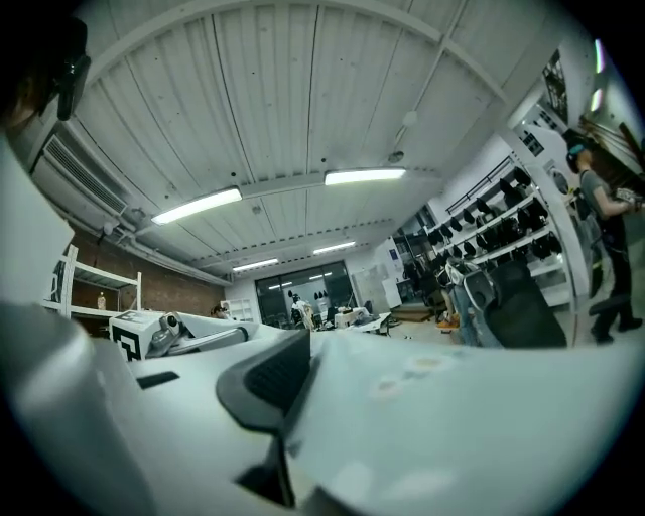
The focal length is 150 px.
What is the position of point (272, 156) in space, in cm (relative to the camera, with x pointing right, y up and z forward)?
(-58.4, 118.0, 157.1)

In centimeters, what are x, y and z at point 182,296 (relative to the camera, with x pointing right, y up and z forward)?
(-326.4, -96.7, 276.3)

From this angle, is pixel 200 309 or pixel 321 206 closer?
pixel 321 206

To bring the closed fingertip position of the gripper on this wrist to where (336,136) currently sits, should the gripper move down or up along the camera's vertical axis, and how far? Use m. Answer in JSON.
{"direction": "up", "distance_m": 1.458}

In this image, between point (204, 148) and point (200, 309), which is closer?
point (204, 148)

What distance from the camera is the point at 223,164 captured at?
56.56 inches

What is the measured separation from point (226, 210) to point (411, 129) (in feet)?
9.80

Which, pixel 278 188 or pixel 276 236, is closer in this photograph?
pixel 278 188

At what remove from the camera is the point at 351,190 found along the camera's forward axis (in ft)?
8.48

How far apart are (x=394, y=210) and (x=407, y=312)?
2.91 m

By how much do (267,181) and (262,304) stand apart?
3.58m

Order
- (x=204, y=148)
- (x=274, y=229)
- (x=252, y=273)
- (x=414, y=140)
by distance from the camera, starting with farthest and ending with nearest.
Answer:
1. (x=252, y=273)
2. (x=274, y=229)
3. (x=414, y=140)
4. (x=204, y=148)

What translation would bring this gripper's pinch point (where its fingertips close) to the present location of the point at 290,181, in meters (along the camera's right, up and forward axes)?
(-0.409, 1.048, 1.793)

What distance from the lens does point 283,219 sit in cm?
289.8

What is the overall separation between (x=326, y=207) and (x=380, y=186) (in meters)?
1.12

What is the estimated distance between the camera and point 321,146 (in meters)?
1.61

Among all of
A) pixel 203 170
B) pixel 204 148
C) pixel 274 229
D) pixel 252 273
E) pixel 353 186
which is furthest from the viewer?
pixel 252 273

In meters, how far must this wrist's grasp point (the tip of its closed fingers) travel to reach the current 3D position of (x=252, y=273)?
4.87

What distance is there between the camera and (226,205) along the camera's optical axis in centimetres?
206.5

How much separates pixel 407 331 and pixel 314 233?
3196mm

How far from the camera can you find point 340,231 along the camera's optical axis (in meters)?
4.00

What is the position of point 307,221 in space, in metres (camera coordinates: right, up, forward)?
(-0.298, 0.746, 3.210)

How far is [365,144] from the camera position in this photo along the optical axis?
5.535 ft

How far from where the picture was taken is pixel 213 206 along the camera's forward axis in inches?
58.86

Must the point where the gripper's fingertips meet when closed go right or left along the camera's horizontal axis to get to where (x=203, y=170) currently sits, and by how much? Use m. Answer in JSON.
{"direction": "left", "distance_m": 1.400}

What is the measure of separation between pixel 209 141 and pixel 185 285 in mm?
3460

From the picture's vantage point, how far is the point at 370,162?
201.6 centimetres
